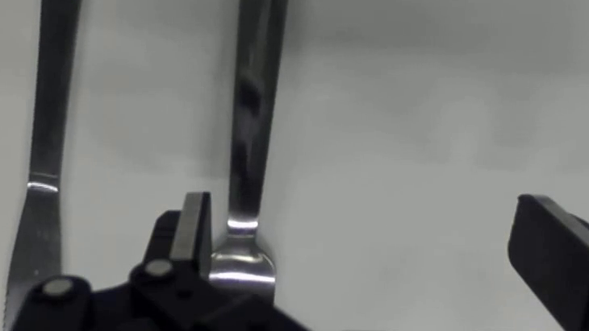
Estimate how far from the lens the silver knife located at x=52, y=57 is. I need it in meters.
0.160 meters.
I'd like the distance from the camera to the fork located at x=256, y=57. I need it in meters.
0.165 meters.
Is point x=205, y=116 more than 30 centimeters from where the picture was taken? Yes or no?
No.
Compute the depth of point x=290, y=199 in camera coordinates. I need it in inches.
7.0 inches.
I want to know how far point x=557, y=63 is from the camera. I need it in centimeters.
17.8 centimeters.
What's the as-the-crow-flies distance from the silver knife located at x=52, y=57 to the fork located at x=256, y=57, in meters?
0.062 meters.
